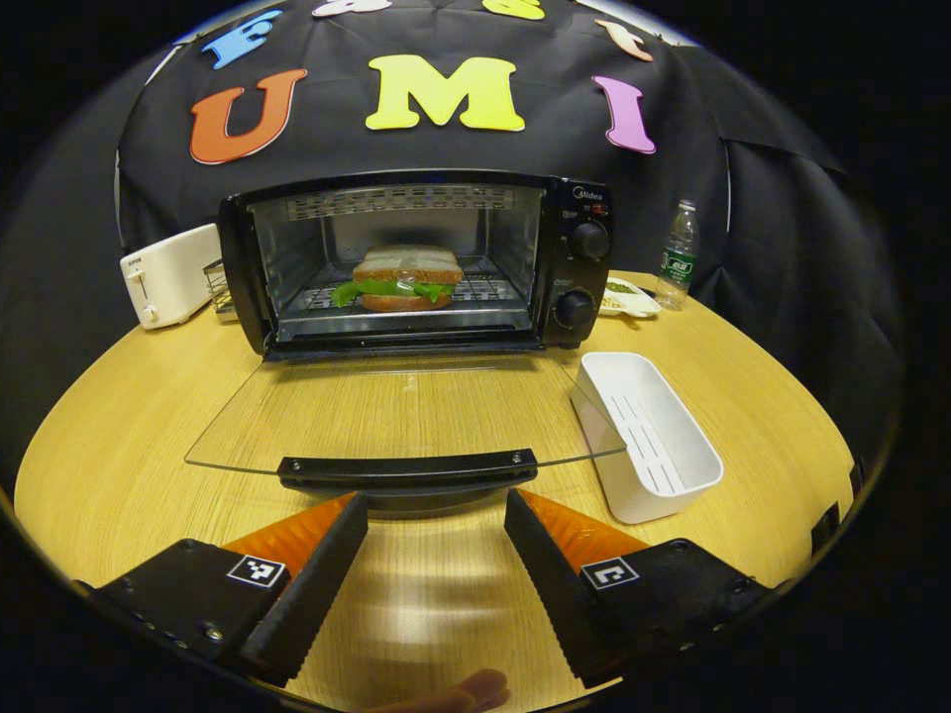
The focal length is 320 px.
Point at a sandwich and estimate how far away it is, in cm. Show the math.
Position in the image: (409, 275)
Edge pixels: (353, 278), (462, 278)
Apparent span = 462 − 353 = 109 px
Real span ≈ 9.7 cm
Depth = focal length × real span ÷ apparent span = 320 × 9.7 ÷ 109 = 28.5 cm
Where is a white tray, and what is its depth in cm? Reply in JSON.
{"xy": [656, 476], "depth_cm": 17.3}
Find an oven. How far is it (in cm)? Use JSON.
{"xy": [519, 224], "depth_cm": 27.8}
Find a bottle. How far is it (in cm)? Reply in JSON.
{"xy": [682, 239], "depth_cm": 35.0}
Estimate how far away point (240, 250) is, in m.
0.210
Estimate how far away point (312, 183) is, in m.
0.186
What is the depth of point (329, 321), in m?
0.277
